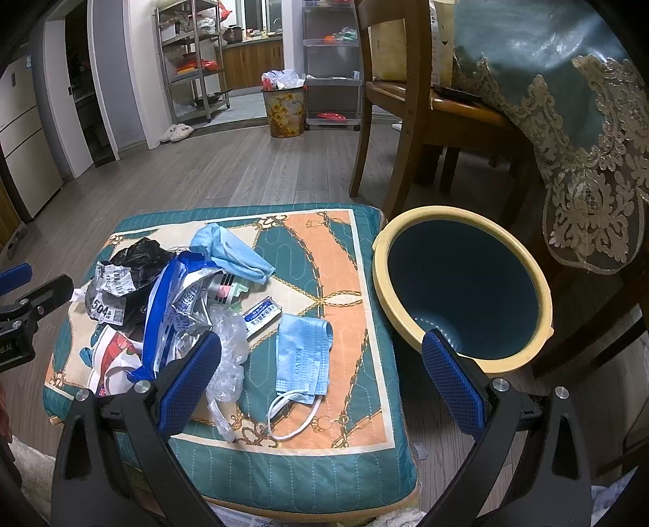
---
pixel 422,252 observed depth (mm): 384
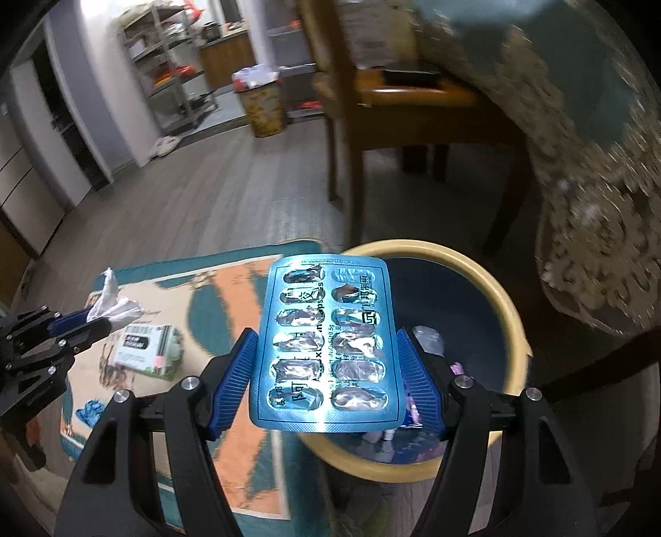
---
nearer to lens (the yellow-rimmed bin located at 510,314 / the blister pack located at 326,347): blister pack
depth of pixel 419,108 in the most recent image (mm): 261
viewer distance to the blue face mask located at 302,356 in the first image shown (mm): 215
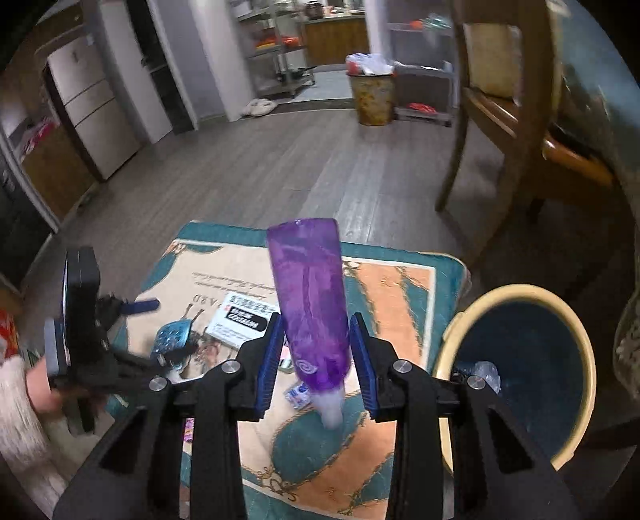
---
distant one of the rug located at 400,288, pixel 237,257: pixel 237,257
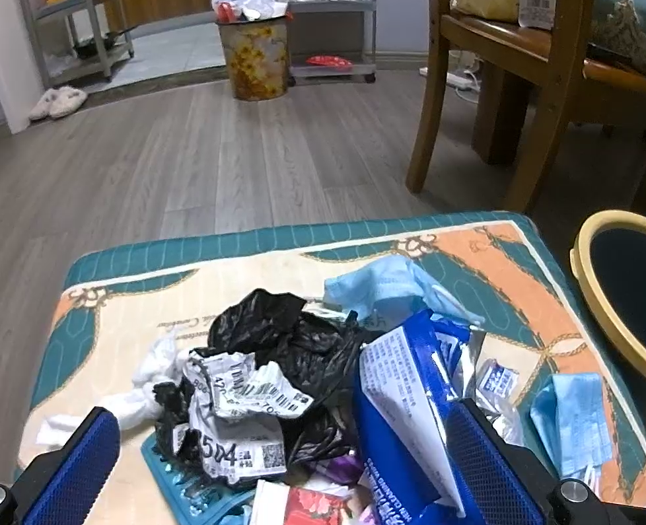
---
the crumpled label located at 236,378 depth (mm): 215
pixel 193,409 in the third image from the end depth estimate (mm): 62
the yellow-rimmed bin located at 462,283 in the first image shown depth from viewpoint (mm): 403
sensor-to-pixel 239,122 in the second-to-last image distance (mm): 1578
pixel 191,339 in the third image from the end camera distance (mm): 297
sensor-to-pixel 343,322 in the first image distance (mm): 262
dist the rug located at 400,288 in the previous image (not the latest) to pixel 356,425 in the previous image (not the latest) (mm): 177
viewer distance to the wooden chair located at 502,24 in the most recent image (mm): 519
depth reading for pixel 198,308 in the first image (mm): 212
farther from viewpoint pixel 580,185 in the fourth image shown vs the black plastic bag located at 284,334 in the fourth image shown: pixel 580,185 in the fourth image shown
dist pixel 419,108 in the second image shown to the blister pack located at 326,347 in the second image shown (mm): 307
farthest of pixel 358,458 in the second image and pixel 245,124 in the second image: pixel 245,124 in the second image
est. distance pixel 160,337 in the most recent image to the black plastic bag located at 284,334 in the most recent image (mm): 128
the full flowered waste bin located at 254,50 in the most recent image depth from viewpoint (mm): 1175
